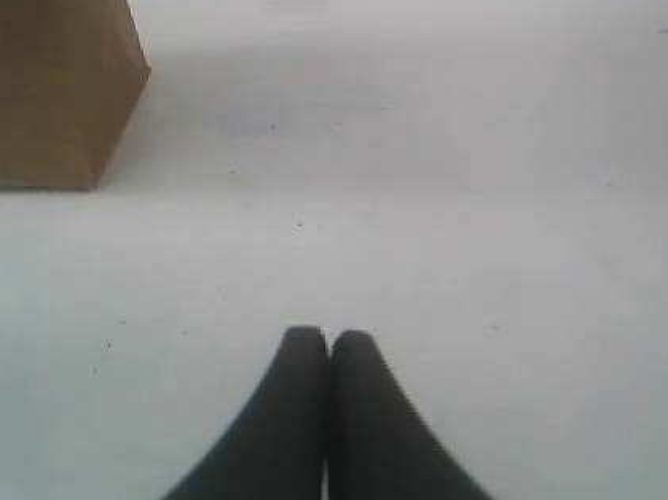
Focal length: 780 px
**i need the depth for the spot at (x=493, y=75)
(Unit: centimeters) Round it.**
approx. 50 cm

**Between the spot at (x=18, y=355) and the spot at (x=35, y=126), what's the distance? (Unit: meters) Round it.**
approx. 0.12 m

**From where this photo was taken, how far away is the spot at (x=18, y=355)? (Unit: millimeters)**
approx. 336 mm

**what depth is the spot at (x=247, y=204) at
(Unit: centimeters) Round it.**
approx. 41 cm

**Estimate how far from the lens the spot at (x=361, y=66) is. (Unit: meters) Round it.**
approx. 0.52 m

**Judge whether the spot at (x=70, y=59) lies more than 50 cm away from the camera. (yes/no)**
no

